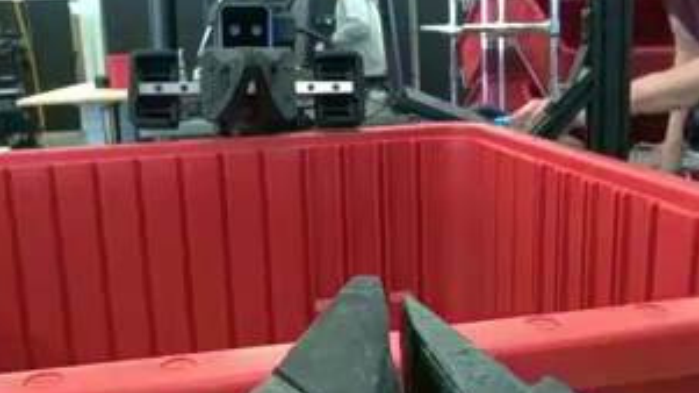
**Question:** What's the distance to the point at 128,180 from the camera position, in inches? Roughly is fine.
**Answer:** 22

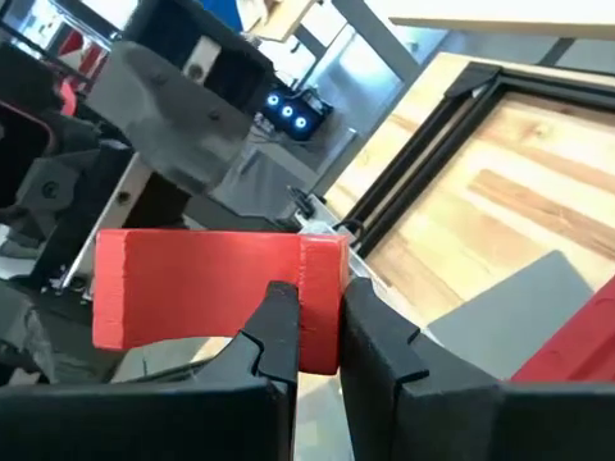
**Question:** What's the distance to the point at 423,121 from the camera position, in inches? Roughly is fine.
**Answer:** 26

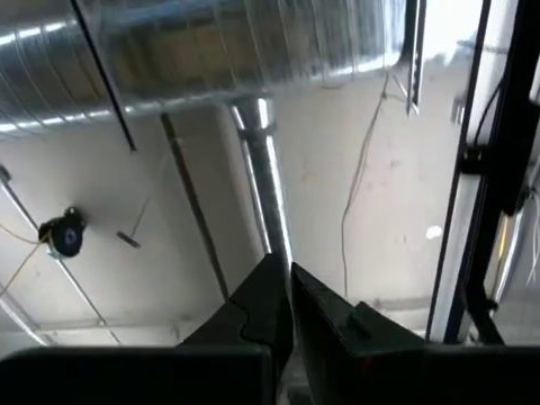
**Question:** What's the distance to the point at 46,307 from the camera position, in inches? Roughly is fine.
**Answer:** 143

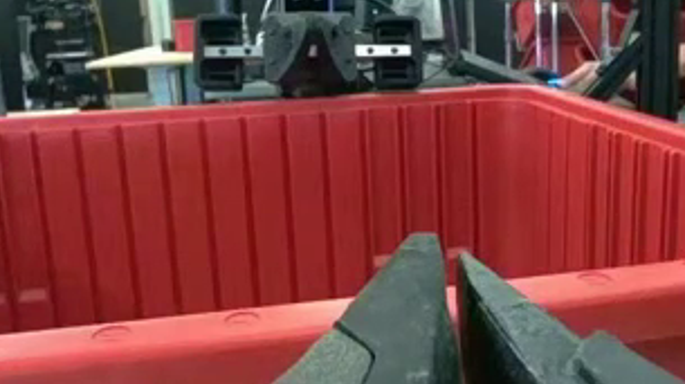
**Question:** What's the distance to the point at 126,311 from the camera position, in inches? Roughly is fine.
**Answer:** 23

